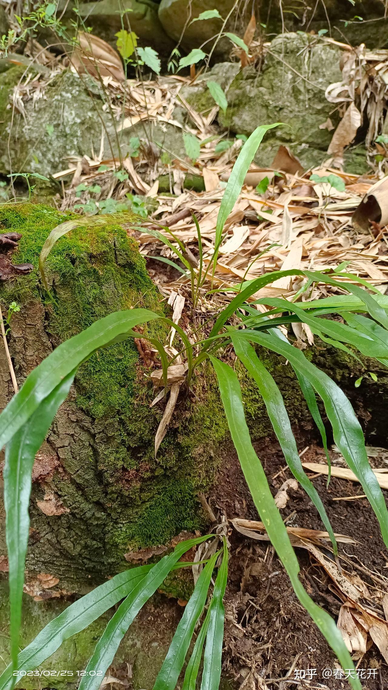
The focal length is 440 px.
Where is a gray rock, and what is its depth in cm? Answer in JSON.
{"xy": [287, 98], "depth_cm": 123.7}
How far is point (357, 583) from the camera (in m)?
0.582
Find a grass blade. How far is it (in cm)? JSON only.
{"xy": [281, 423], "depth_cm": 48.5}
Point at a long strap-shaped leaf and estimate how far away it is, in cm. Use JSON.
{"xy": [22, 493], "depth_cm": 37.0}
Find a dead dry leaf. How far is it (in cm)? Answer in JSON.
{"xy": [97, 58], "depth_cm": 126.3}
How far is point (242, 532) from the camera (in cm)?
62.3
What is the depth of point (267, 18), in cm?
135.1
